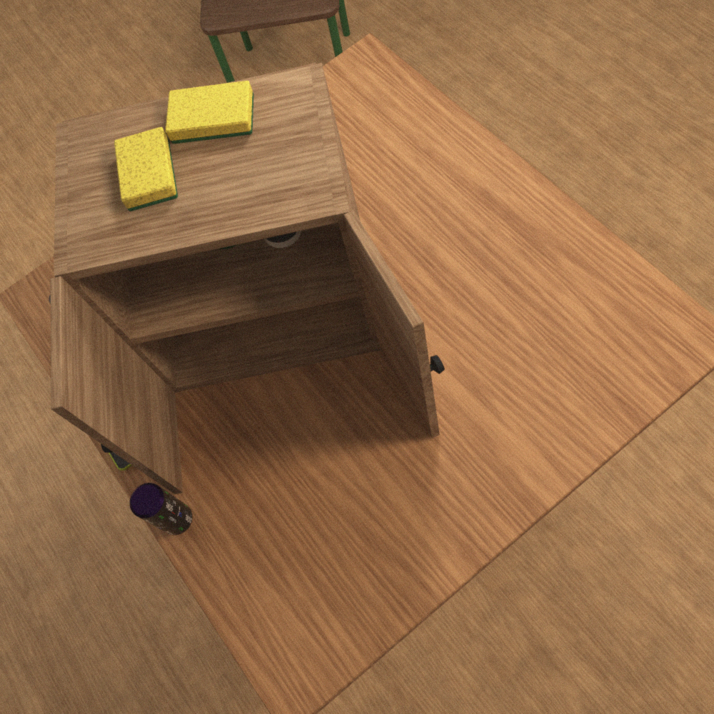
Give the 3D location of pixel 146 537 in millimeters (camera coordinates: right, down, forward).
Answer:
(-610, 524, 2221)

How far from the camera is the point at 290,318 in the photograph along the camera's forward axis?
1.355 meters

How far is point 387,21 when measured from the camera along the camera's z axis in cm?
291.6

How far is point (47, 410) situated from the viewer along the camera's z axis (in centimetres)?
244.0

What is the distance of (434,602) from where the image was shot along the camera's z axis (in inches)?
45.00

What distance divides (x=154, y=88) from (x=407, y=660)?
2.248 m

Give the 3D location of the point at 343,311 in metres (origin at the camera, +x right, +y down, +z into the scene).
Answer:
(-0.023, -0.079, 1.346)

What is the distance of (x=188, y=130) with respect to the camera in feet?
3.326

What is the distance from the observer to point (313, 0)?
2367 mm

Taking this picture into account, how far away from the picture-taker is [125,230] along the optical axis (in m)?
0.991

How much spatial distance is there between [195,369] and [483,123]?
5.622 feet

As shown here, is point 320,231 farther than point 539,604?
No

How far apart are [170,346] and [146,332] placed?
19.0 cm

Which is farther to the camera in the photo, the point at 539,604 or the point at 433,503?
the point at 539,604

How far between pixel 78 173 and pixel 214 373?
1.386ft

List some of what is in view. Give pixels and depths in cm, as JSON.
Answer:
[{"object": "can", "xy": [161, 508], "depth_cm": 112.8}]

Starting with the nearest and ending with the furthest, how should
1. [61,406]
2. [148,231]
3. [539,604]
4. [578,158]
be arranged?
1. [61,406]
2. [148,231]
3. [539,604]
4. [578,158]

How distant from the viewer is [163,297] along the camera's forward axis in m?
1.176
